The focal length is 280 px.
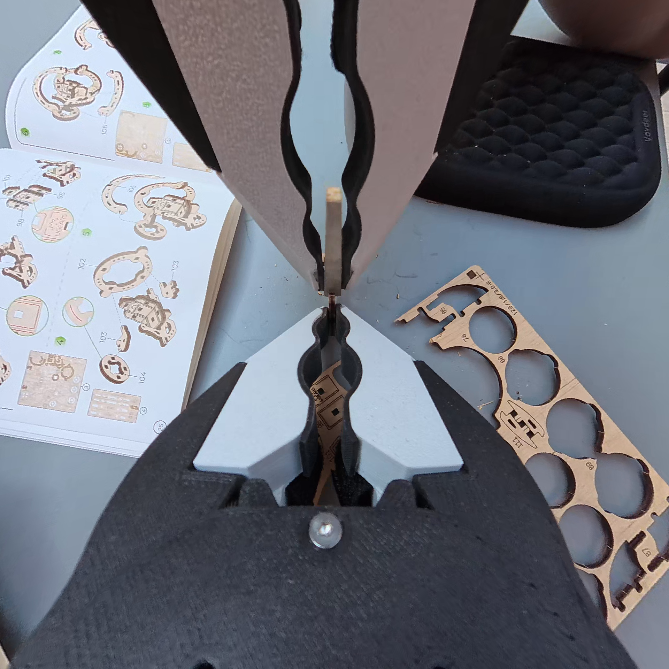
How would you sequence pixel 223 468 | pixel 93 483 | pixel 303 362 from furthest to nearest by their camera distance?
pixel 93 483 > pixel 303 362 > pixel 223 468

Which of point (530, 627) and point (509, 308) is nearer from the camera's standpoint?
point (530, 627)

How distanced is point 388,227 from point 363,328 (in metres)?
0.04

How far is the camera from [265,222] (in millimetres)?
92

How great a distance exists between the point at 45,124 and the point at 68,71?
0.123 ft

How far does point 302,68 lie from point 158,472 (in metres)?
0.25

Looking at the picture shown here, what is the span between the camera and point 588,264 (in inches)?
6.74

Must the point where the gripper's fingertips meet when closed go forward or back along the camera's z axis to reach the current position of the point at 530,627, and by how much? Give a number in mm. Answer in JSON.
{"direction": "back", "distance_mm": 113}

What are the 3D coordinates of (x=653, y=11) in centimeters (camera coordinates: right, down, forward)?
(20.1, -20.4, 17.7)

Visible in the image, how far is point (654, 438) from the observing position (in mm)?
149

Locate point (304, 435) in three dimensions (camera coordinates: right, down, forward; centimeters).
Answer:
(-0.8, 2.6, 7.2)

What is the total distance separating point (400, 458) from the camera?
0.215ft

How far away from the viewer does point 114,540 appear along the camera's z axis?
0.05 meters

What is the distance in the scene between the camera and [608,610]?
12.6cm

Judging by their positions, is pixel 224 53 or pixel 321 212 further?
pixel 321 212

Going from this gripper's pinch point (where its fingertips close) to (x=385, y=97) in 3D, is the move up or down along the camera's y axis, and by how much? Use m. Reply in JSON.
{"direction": "up", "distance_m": 0.043}

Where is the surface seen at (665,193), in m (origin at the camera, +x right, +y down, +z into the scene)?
(0.218, -0.093, 0.185)

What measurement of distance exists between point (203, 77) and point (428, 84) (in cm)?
5.2

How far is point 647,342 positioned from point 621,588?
127 millimetres

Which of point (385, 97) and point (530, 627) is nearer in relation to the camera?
point (530, 627)

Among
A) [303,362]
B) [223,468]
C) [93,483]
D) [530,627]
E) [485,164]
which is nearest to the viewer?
[530,627]

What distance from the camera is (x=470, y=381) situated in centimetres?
15.2

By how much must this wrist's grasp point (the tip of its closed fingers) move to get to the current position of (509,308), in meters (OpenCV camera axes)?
(0.097, 0.000, 0.001)

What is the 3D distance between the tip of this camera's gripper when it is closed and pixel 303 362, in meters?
0.06

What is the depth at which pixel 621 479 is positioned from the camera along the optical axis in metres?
0.14

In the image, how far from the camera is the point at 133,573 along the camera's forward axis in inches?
1.78

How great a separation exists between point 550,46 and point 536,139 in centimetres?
7.7
